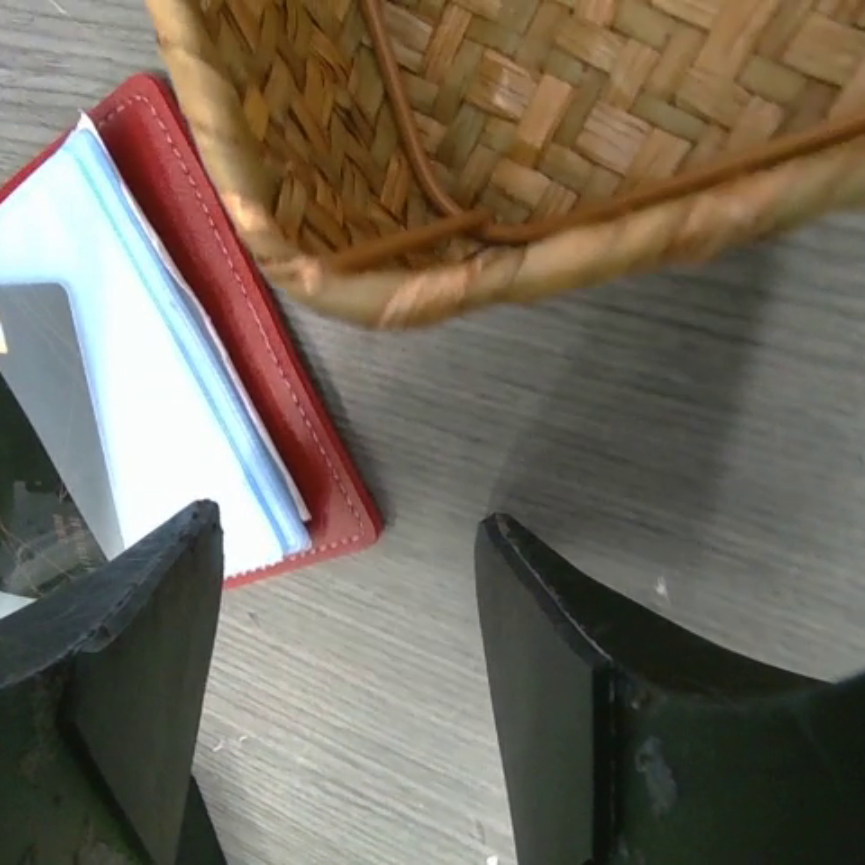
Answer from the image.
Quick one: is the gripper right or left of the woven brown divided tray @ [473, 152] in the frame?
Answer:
Left.
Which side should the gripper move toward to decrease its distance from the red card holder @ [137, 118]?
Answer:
Left.
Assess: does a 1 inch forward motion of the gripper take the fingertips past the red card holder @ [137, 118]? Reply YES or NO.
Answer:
NO.
